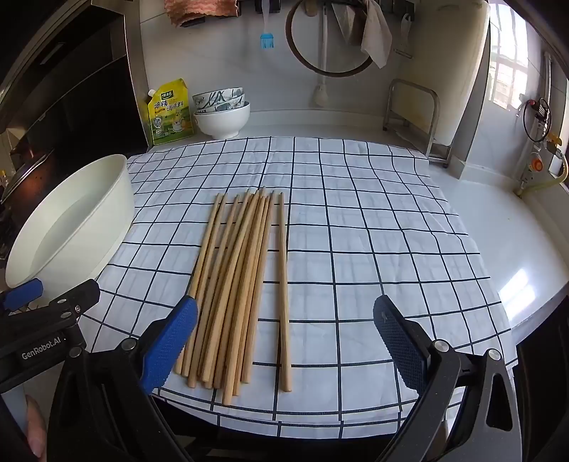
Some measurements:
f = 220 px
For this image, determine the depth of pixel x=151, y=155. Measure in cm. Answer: 40.9 centimetres
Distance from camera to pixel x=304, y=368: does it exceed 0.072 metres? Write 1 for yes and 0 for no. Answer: 1
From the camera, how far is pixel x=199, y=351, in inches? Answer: 6.0 inches
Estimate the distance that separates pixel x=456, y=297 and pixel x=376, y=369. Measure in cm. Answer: 12.4 centimetres
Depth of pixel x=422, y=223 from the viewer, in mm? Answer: 250 millimetres
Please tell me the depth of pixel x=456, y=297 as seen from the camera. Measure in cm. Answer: 17.6 centimetres
